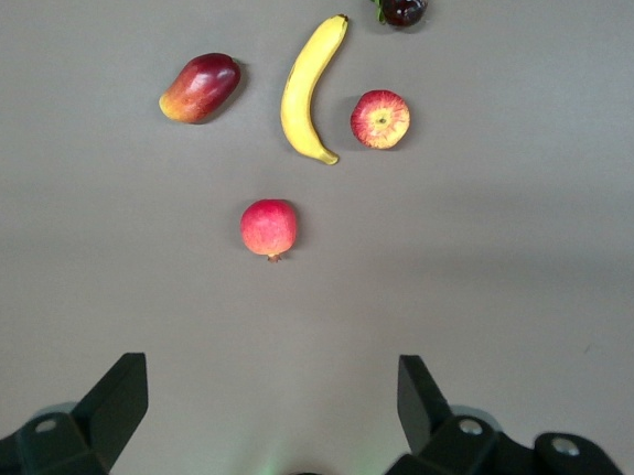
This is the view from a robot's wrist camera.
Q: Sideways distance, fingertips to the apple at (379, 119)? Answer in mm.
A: right: 108
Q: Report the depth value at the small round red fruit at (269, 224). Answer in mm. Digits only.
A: 566
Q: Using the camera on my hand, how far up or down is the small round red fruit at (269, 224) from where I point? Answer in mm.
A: up: 15
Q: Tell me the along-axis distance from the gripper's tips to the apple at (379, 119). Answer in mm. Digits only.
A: 373
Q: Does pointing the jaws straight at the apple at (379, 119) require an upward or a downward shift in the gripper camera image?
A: up
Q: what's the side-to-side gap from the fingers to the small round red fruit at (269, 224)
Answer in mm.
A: left: 29
